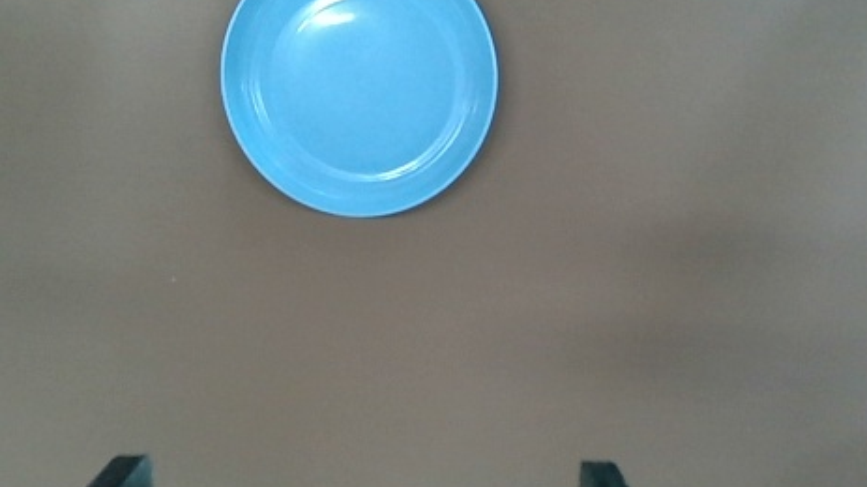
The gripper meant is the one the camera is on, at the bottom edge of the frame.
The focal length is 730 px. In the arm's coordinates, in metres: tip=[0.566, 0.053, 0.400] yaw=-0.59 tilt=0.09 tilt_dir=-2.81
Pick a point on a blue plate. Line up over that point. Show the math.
Blue plate: at (360, 75)
Spot straight below the gripper: (427, 199)
Error right in the picture ≈ -0.048 m
Error up in the picture ≈ 0.090 m
Picture right, in the arm's axes = (cos(yaw), sin(yaw)) = (cos(-0.59), sin(-0.59)) = (0.831, -0.556)
Picture up, in the arm's axes = (-sin(yaw), cos(yaw)) = (0.556, 0.831)
Move = error right × picture right + error up × picture up = -0.048 × (0.831, -0.556) + 0.090 × (0.556, 0.831) = (0.010, 0.101) m
Goal = tip + move = (0.566, 0.053) + (0.010, 0.101) = (0.576, 0.154) m
Length of the move = √(0.010² + 0.101²) = 0.101 m
Lined up before the move (within 0.02 m)? 0.101 ≥ 0.02, so no
